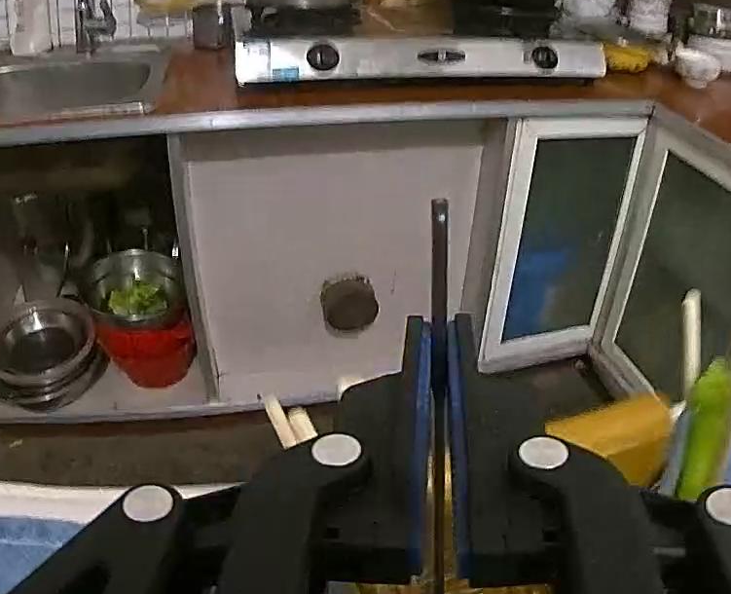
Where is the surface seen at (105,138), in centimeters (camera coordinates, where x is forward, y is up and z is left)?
(93.1, 24.9, 44.7)

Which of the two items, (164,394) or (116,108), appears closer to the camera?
(116,108)

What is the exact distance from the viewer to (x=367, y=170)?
106.1 centimetres

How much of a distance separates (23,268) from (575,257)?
1362 mm

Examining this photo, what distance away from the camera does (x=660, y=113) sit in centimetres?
102.5

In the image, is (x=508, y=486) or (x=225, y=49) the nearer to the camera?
(x=508, y=486)

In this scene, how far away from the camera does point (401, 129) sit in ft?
3.34

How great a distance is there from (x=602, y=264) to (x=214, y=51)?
977 millimetres

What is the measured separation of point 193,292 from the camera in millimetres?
1103

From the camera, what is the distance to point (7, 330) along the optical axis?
3.849ft

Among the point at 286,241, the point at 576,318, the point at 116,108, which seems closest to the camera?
the point at 116,108

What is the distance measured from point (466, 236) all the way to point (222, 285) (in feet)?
1.63

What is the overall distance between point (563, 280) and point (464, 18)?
607 millimetres

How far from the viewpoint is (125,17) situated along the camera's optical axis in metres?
1.21

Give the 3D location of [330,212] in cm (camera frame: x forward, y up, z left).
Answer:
(109.9, 15.3, 6.5)

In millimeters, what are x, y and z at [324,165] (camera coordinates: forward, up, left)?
(1031, 228, 73)

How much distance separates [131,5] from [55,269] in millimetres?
653

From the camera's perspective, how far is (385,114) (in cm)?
92.2

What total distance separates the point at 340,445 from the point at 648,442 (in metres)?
0.17

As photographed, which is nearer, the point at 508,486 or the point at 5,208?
the point at 508,486

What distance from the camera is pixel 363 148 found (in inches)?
40.45

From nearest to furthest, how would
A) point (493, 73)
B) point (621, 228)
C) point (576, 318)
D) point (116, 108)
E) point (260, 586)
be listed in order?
point (260, 586) < point (116, 108) < point (493, 73) < point (621, 228) < point (576, 318)

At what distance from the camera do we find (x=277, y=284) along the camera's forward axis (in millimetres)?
1175
